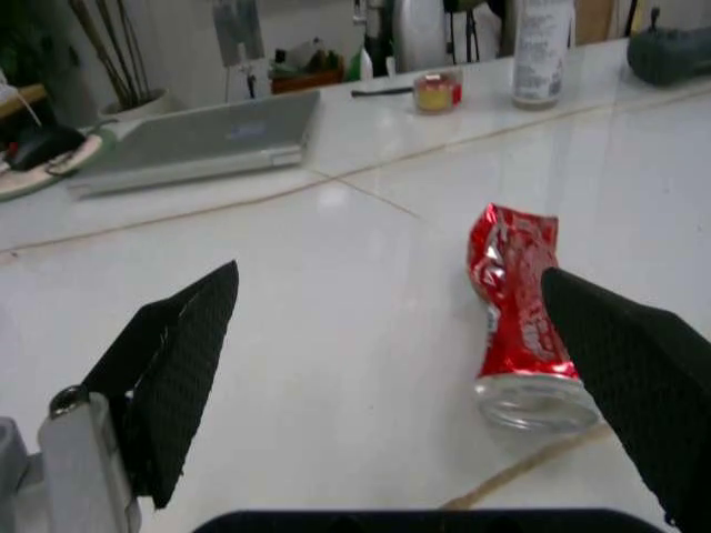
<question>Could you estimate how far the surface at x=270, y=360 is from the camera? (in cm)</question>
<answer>around 23.4 cm</answer>
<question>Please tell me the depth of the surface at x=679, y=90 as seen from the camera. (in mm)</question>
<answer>around 402 mm</answer>
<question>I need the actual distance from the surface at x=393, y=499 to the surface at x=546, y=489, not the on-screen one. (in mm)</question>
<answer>around 69 mm</answer>
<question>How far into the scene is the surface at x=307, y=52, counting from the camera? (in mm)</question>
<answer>around 1816 mm</answer>
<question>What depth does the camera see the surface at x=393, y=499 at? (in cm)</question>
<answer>around 16.8 cm</answer>
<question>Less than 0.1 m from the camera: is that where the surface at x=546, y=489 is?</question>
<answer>no</answer>
